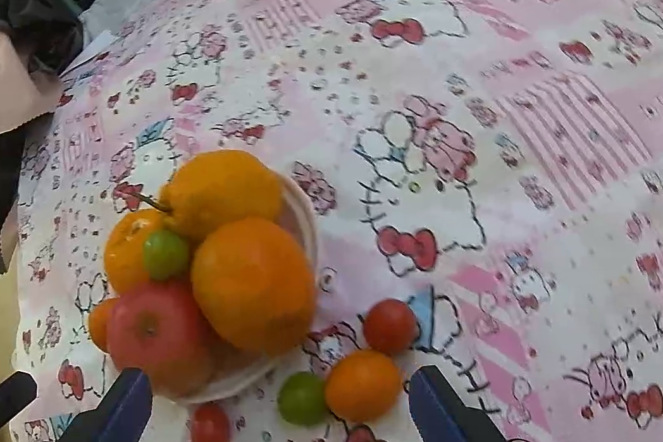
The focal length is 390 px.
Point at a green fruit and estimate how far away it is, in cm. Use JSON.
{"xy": [300, 397], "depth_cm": 22.6}
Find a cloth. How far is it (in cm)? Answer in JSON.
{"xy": [522, 74], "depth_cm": 23.3}
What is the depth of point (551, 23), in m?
0.230
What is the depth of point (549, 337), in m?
0.182
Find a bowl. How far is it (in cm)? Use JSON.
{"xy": [297, 217], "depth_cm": 28.6}
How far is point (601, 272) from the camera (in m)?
0.171
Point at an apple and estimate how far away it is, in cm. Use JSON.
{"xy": [160, 332], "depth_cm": 22.7}
